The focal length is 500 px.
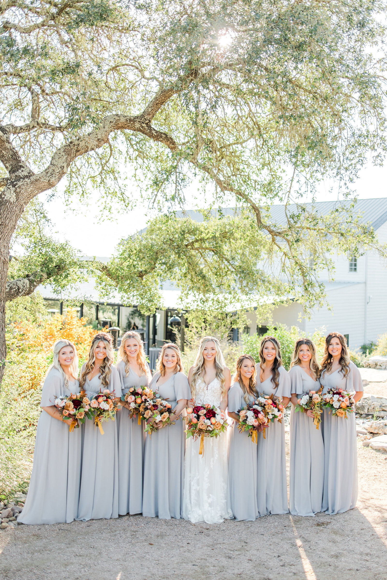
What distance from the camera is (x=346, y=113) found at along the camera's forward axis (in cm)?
749

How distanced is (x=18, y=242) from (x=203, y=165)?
4602mm

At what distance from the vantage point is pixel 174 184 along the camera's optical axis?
25.8 ft

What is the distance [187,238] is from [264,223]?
1.37 m

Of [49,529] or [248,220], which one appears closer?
[49,529]

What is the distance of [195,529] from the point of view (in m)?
5.38

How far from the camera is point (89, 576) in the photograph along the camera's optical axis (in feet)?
14.3

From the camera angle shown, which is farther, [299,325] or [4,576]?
[299,325]

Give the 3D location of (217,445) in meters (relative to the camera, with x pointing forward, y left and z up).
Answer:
(5.79, -0.28, -1.82)

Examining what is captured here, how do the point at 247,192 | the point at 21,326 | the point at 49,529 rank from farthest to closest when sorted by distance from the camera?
the point at 21,326
the point at 247,192
the point at 49,529

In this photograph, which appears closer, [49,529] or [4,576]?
[4,576]

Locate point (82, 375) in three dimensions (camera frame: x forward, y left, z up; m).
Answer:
(5.76, 1.29, -0.99)

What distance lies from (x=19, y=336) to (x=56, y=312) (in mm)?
11031

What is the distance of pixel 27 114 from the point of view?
348 inches

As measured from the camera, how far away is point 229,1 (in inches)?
275

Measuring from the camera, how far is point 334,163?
23.8 ft

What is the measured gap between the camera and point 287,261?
16.6m

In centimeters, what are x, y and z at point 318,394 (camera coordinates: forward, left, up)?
(570, -143, -120)

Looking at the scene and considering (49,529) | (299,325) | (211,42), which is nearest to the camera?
(49,529)

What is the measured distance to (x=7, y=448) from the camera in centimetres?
641

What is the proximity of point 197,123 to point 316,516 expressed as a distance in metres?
5.26

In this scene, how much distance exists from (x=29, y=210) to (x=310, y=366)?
6.32 metres

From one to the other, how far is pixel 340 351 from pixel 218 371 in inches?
59.5
